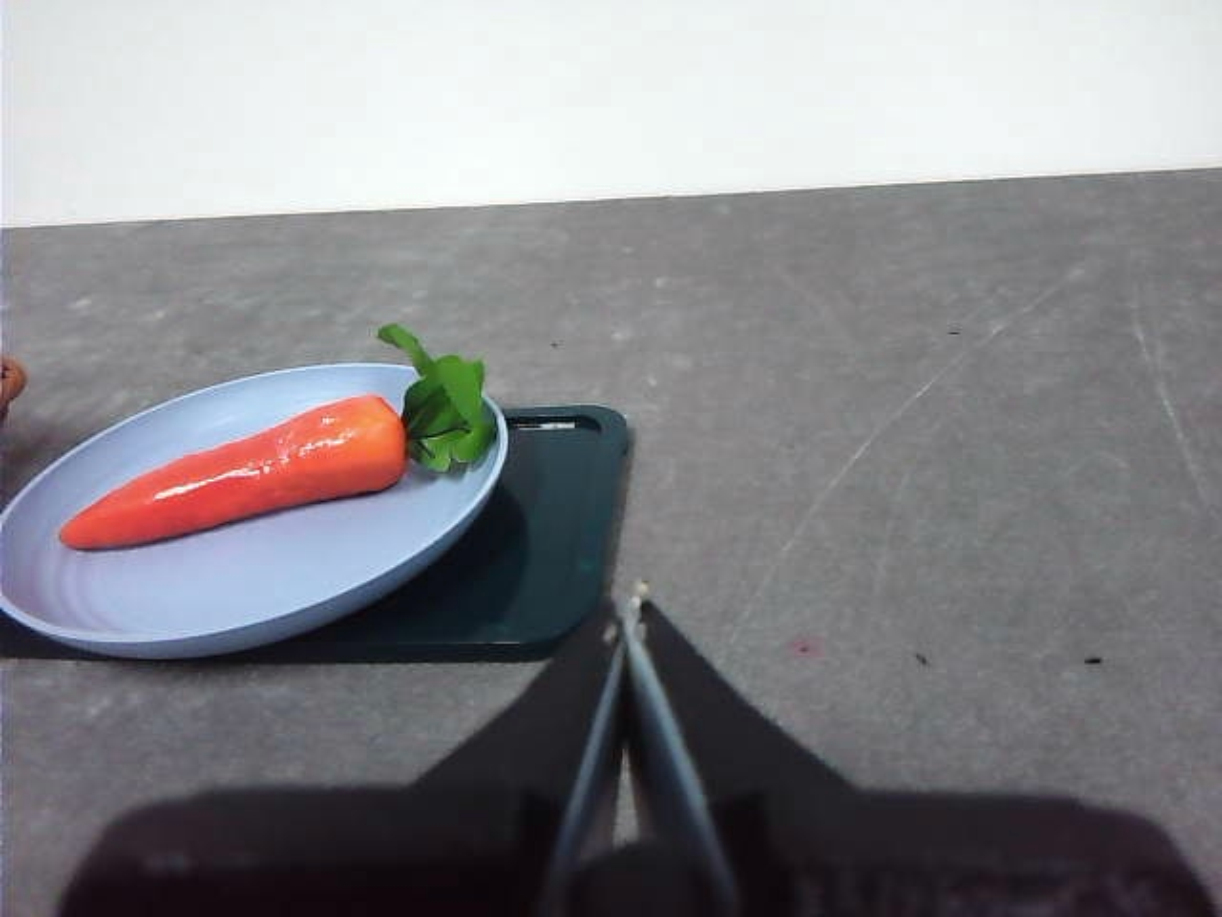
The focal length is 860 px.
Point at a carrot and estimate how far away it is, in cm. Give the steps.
Location: (245, 472)
Endpoints: (115, 489), (482, 378)
Span in pixels = sqrt((482 - 115)^2 + (489 - 378)^2) = 383 px
Actual span ≈ 15.2 cm
Distance = focal length * actual span / span in pixels = 860 * 15.2 / 383 = 34.1 cm
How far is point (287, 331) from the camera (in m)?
0.552
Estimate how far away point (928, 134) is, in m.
0.694
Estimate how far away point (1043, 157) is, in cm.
69.5
